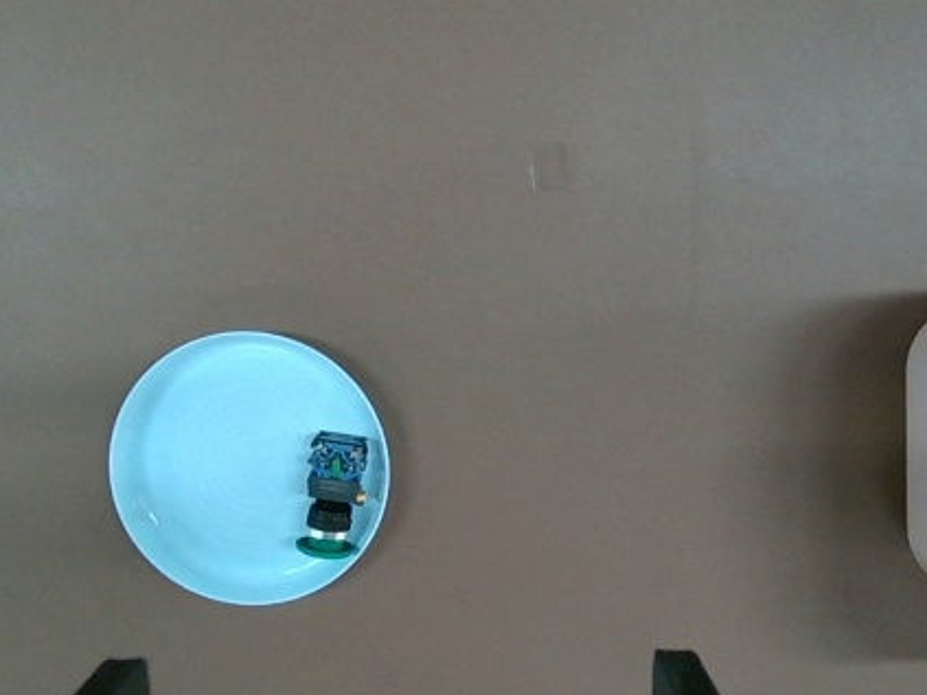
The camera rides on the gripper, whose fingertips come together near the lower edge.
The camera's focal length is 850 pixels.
side offset from the fingertips to the light blue plate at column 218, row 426	0.153 m left
the light blue plate z distance from camera	0.571 m
